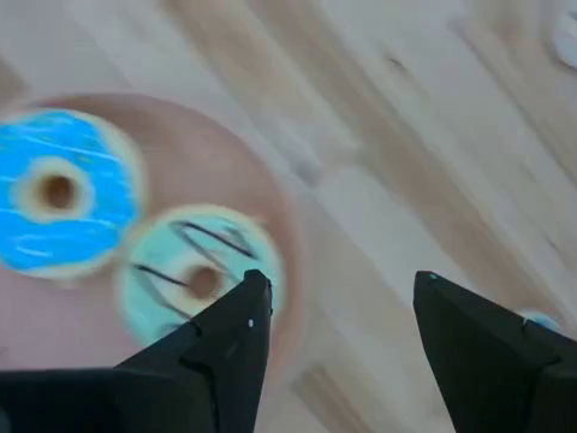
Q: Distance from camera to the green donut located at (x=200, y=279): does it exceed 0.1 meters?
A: Yes.
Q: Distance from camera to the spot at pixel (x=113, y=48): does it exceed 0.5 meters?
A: No.
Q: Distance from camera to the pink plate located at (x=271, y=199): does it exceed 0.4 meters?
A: No.
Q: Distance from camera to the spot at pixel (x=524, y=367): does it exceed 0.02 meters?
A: Yes.
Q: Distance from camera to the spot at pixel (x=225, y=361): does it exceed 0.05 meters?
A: Yes.
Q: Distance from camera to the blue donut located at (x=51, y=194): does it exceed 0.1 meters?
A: Yes.
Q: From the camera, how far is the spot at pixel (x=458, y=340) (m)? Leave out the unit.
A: 0.079
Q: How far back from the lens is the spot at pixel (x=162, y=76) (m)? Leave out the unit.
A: 0.234
